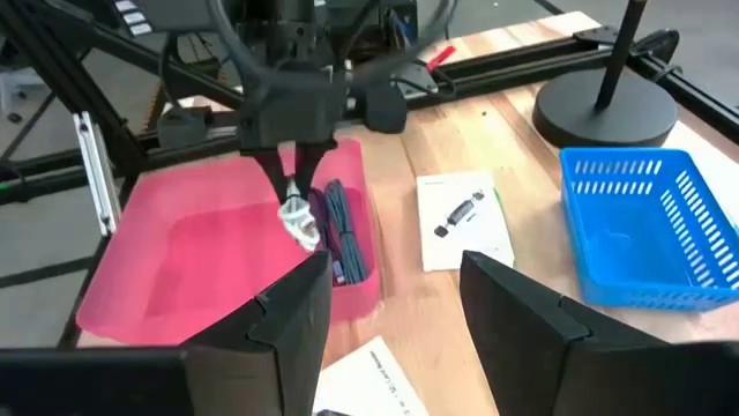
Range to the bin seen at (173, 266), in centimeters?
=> About 40.9 cm.
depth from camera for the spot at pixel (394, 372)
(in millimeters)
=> Around 290 mm.
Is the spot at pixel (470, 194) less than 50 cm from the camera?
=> Yes.
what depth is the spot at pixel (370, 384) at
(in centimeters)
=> Roughly 28.7 cm from the viewpoint.
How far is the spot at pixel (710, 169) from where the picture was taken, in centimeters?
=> The depth is 39.5 cm.
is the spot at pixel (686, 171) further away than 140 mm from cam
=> Yes.
